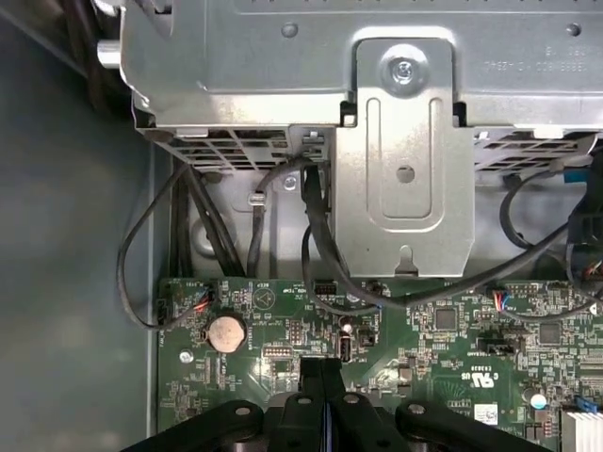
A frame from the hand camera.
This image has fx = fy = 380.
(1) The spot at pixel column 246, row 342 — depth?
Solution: Approximately 21.1 cm.
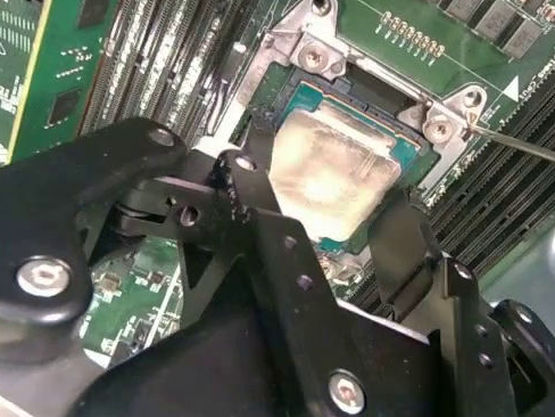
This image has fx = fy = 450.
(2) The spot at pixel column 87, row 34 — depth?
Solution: Approximately 11.9 cm.
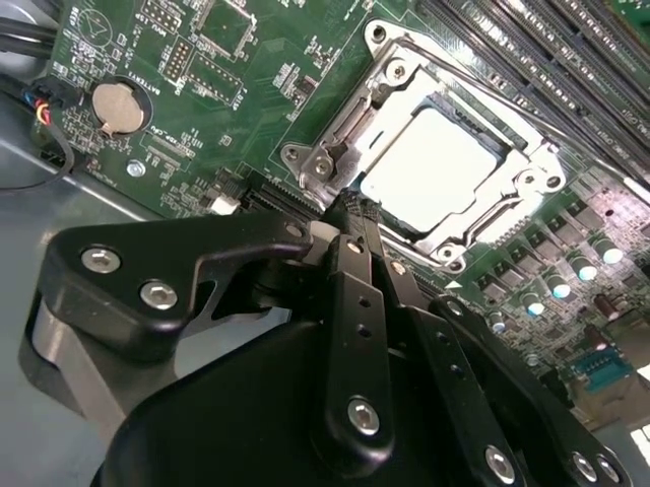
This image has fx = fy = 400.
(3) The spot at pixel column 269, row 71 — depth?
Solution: Approximately 15.0 cm.
